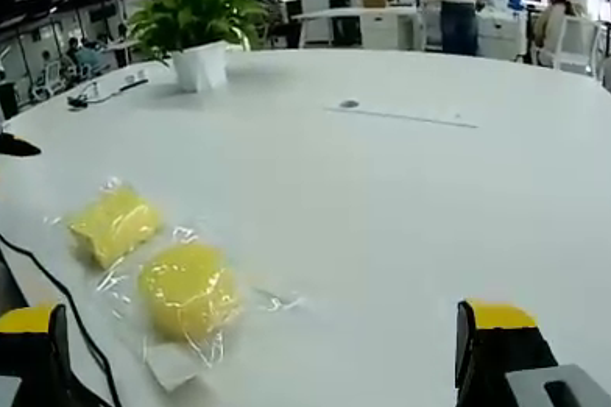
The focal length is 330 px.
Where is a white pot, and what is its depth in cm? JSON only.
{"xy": [200, 67], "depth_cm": 84.0}
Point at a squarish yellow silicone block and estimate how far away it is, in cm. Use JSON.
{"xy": [120, 220], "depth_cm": 32.8}
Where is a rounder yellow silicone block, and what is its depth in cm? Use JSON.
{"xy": [186, 286], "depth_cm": 22.7}
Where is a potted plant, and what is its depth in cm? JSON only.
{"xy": [186, 25], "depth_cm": 71.7}
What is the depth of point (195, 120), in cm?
67.4
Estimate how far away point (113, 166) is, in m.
0.545
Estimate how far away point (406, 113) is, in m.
0.541
